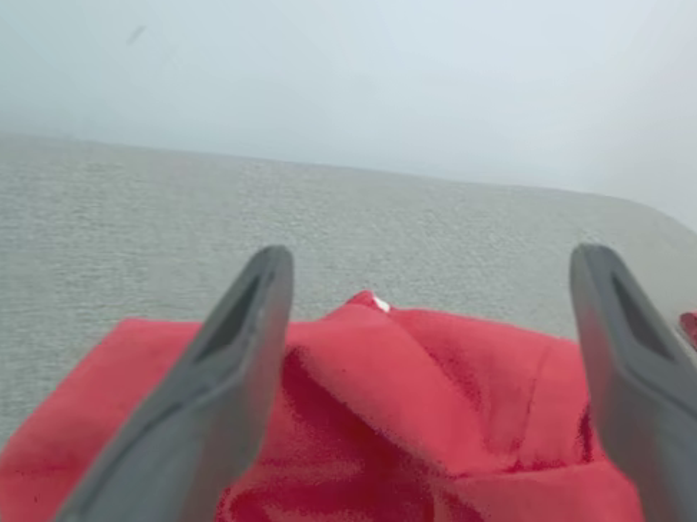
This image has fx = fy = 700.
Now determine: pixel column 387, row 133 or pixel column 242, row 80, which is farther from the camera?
pixel column 387, row 133

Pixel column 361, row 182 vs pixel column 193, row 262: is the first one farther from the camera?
yes

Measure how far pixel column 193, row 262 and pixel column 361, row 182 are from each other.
approx. 160mm

